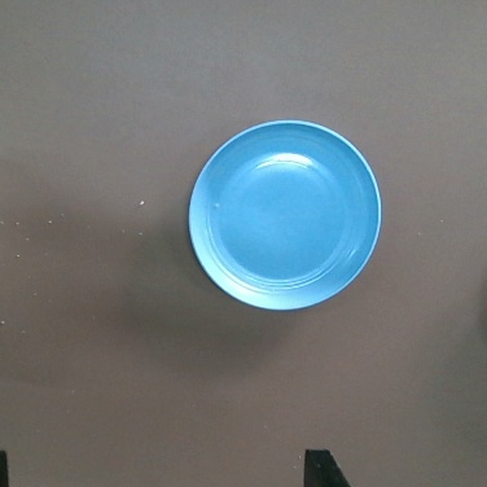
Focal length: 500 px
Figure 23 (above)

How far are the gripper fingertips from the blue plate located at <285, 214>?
roughly 411 millimetres

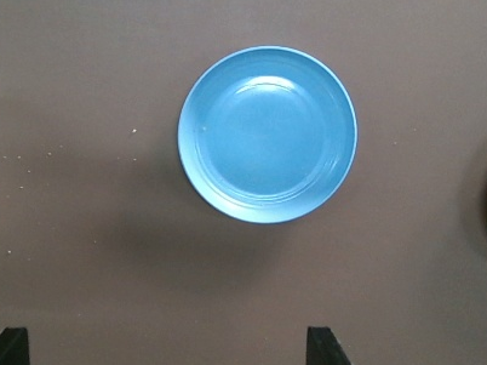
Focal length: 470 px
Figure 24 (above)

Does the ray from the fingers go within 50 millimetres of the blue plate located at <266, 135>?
no

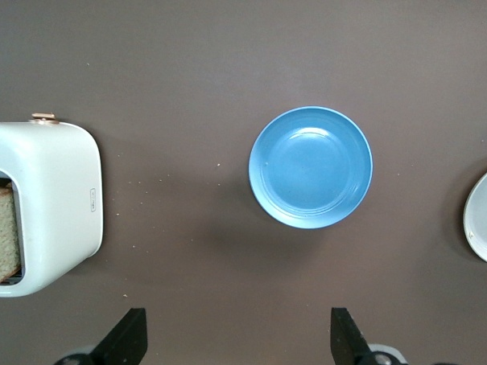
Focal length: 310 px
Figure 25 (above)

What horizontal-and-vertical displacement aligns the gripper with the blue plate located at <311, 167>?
96 millimetres right; 79 millimetres up

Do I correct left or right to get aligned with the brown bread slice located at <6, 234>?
left

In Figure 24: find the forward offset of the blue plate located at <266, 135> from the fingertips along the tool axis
roughly 384 millimetres

